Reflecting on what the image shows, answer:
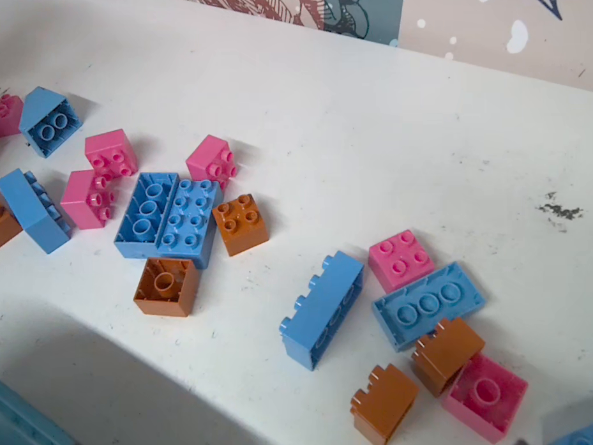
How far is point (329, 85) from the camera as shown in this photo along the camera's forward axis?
1.379ft

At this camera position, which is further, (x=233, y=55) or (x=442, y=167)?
(x=233, y=55)

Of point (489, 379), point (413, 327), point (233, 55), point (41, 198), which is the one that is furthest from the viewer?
point (233, 55)

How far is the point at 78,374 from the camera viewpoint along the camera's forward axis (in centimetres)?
27.9

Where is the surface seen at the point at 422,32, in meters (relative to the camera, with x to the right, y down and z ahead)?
(0.129, -0.183, 0.442)

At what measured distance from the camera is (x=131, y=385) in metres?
0.27

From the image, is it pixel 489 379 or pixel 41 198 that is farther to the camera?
pixel 41 198

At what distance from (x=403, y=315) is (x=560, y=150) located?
0.647ft

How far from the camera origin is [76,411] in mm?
266

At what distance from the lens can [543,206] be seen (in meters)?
0.32

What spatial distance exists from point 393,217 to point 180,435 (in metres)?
0.20

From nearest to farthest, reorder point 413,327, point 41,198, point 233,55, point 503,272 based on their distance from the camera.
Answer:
point 413,327 → point 503,272 → point 41,198 → point 233,55

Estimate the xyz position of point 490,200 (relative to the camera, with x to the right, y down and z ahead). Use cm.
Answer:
(14.7, -1.5, 32.6)

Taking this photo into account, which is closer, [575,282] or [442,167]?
[575,282]

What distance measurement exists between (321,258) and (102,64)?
0.34 meters

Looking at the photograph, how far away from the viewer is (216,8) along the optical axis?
0.52 metres

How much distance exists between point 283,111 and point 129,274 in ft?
0.64

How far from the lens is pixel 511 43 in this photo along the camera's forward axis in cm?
40.7

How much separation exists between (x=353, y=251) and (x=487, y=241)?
9.5 cm

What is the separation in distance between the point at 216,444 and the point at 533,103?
36.2 centimetres

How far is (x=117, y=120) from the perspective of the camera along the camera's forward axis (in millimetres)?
420

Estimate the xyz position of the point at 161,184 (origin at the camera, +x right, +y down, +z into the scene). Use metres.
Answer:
(-0.108, -0.028, 0.348)

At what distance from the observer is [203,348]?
281 millimetres
